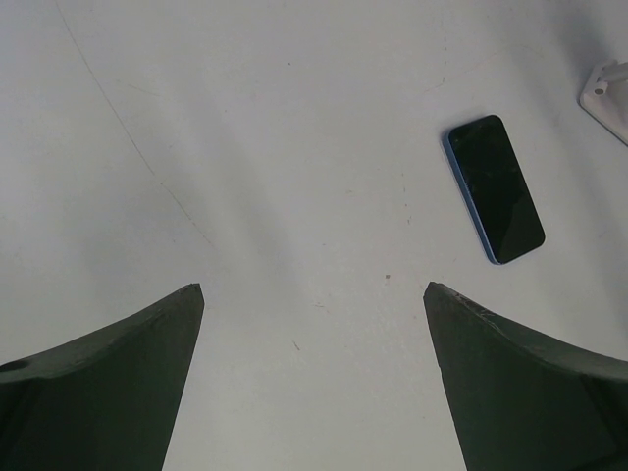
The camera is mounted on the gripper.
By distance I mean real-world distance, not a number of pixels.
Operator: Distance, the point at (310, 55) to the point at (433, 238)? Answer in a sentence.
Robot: The distance from the point at (310, 55) to the point at (433, 238) is 21.2 centimetres.
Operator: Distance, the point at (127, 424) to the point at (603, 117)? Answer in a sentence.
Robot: The distance from the point at (127, 424) to the point at (603, 117) is 55.1 centimetres.
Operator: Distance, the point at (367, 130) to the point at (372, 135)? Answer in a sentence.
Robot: The distance from the point at (367, 130) to the point at (372, 135) is 0.7 centimetres.
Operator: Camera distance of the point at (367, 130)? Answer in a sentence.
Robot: The point at (367, 130) appears at a camera distance of 36.9 centimetres.
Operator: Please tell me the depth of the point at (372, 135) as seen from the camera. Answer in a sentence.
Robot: From the viewpoint of this photo, the point at (372, 135) is 37.0 centimetres away.
